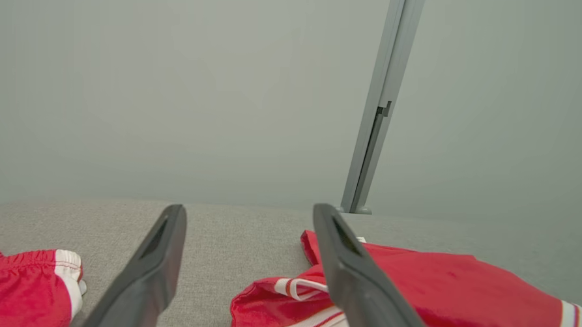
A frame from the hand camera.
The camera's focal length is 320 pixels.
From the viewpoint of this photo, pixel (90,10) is 57.5 centimeters away.
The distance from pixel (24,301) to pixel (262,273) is 19.7 centimeters.
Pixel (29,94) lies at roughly 60.0 centimeters from the camera.
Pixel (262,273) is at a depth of 31.2 centimeters.
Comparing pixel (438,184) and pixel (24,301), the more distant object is pixel (438,184).
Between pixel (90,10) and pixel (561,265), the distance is 84.9 centimeters.
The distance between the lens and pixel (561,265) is 43.3 centimeters.
